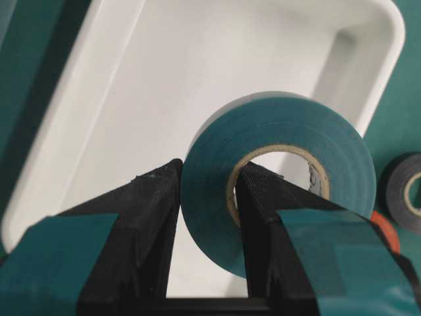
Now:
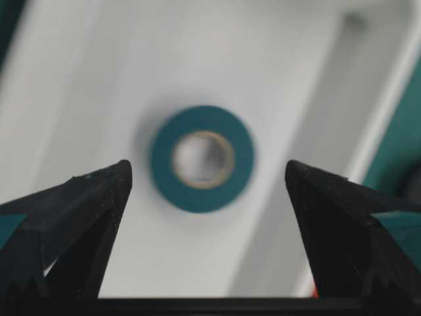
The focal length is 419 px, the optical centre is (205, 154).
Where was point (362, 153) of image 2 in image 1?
hidden
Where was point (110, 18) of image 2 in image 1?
[148, 30]
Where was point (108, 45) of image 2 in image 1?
[145, 52]
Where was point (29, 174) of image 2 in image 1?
[74, 155]
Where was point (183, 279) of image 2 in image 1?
[198, 250]
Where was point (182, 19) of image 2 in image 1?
[207, 34]
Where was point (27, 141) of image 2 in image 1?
[75, 127]
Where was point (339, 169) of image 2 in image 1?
hidden
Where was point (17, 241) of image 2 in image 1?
on the gripper
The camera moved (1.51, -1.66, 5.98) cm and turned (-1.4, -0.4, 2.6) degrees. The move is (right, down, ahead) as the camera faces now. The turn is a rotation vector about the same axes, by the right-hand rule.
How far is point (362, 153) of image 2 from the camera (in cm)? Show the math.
Same point in image 1: hidden, so can't triangulate
Estimated depth ≈ 25.6 cm
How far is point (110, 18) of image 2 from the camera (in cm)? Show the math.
Same point in image 1: (148, 30)
Lens distortion: small
Without the rotation = (148, 30) rotated by (1.4, 0.4, -2.6) degrees = (145, 22)
Shift in x = 145 - 110 = 35 px
Pixels from centre = 145 - 205 = -60 px
Depth = (focal length * move right - pixels from centre * move ahead) / shift = (419 * 1.51 - (-60) * 5.98) / 35 = (632.69 - (-358.8)) / 35 = 991.49 / 35 = 28.3 cm
